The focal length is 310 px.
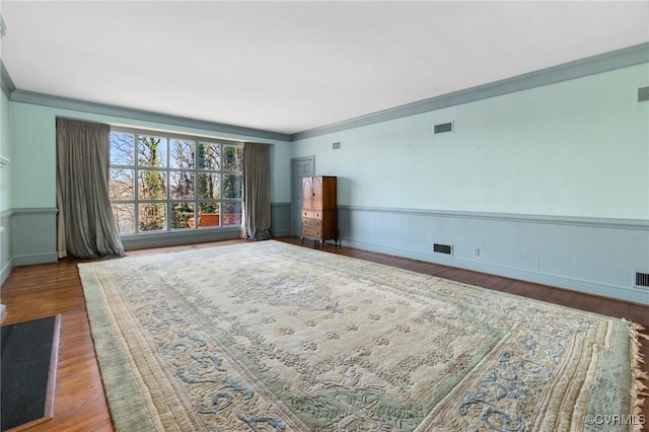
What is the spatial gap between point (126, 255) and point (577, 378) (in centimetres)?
643

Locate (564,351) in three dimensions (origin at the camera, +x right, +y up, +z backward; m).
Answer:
(1.76, -0.99, -2.25)

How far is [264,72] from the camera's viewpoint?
155 inches

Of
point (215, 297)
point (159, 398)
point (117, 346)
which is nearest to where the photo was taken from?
point (159, 398)

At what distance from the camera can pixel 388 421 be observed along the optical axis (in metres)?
1.56

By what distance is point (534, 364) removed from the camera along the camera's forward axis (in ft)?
6.83

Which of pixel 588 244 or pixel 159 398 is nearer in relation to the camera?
pixel 159 398

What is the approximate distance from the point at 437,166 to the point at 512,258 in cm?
179

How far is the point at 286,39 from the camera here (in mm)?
3084

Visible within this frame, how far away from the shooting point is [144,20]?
276 cm

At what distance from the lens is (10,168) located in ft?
15.4

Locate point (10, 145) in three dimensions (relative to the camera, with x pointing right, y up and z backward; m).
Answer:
(-4.85, 1.09, -4.74)

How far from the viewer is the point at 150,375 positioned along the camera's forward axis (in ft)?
6.35

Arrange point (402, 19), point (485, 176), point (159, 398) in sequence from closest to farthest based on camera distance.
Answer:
point (159, 398) → point (402, 19) → point (485, 176)

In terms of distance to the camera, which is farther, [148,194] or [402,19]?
[148,194]

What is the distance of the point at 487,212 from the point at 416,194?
1.25 m

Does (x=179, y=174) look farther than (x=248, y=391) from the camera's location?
Yes

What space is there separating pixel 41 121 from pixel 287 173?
195 inches

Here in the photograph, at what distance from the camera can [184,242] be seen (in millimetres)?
6863

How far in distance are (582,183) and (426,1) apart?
288cm

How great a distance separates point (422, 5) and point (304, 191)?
502 cm

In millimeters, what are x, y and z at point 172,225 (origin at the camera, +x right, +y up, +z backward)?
(-3354, -213, -6785)

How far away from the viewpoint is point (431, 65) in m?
3.73
